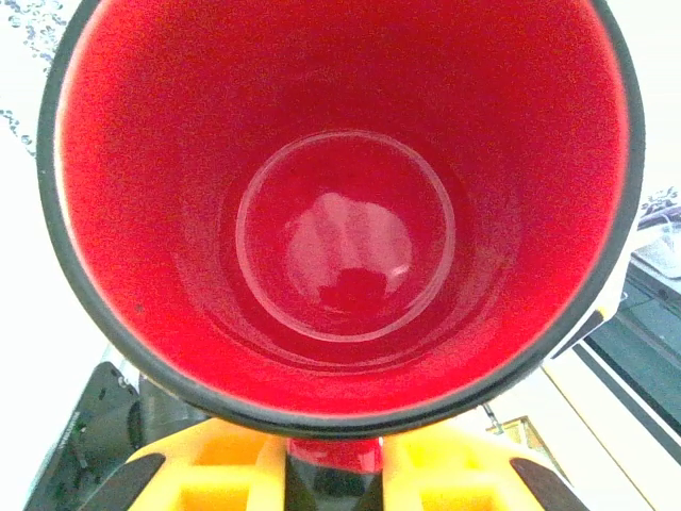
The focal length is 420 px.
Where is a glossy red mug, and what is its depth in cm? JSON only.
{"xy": [336, 217], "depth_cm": 13.5}
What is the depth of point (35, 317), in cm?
42.0
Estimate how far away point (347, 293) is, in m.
0.133
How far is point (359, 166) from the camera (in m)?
0.133
